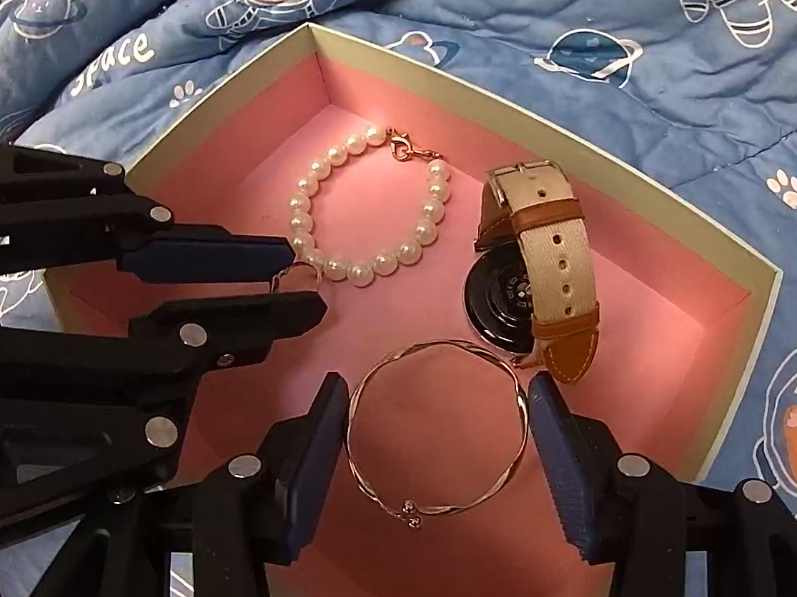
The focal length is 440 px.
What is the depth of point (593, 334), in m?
0.105
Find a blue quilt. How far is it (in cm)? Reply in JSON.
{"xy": [765, 8], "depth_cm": 13.1}
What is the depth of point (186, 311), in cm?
9.8
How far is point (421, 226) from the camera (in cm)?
16.0
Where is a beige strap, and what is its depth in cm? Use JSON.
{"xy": [530, 204], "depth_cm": 10.1}
